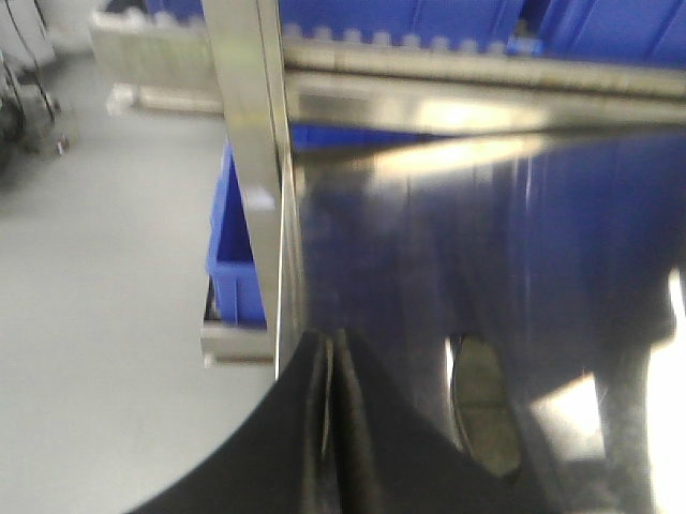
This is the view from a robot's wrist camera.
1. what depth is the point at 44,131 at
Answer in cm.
200.0
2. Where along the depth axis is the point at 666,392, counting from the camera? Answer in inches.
14.0
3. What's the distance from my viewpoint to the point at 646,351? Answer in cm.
37.8
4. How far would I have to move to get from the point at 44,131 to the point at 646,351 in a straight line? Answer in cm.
213.2
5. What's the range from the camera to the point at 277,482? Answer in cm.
6.4
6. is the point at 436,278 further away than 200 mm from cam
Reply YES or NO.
YES
